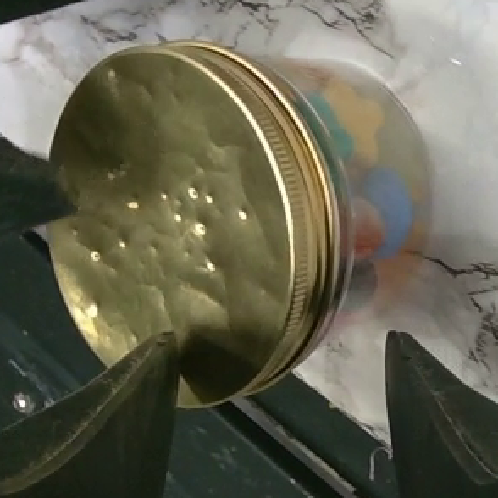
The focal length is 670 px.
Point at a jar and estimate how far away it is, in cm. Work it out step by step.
Pixel: (248, 192)
Edge pixels: (231, 397), (245, 57)
Apparent size = √((245 - 231)² + (397 - 57)²) = 340 px
Physical size ≈ 7.3 cm
Distance = focal length · physical size / apparent size = 670 · 7.3 / 340 = 14.4 cm
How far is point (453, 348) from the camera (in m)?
0.189
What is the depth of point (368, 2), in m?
0.181
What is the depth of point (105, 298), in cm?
16.4
